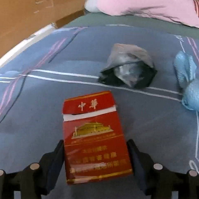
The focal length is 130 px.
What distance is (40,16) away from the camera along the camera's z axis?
0.425m

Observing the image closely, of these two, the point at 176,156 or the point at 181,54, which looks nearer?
the point at 176,156

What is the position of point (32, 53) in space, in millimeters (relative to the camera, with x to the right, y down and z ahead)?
(-206, -147, 337)

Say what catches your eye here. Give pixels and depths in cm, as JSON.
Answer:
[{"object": "grey-black crumpled bag", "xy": [128, 71], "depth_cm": 14.8}, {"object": "blue bedsheet", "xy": [18, 133], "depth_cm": 15.0}, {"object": "red cigarette pack", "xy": [94, 135], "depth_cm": 10.9}]

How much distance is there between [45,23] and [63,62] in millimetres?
387

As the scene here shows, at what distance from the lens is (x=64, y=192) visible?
9.5 cm

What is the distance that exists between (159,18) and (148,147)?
515mm

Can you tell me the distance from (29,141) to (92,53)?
20.1 cm

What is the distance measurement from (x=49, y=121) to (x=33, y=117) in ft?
0.105

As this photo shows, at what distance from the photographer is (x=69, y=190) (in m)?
0.096

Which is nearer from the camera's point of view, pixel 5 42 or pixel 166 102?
pixel 166 102

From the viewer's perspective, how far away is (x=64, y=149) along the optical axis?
0.103 metres

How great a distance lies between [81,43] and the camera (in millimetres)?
302

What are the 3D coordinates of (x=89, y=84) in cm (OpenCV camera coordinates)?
(-1.5, -2.2, 18.7)

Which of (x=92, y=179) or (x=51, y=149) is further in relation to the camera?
(x=51, y=149)

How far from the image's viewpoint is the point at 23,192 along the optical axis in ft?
0.145

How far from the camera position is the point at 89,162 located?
0.307 ft

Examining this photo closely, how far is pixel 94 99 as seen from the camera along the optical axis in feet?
0.441
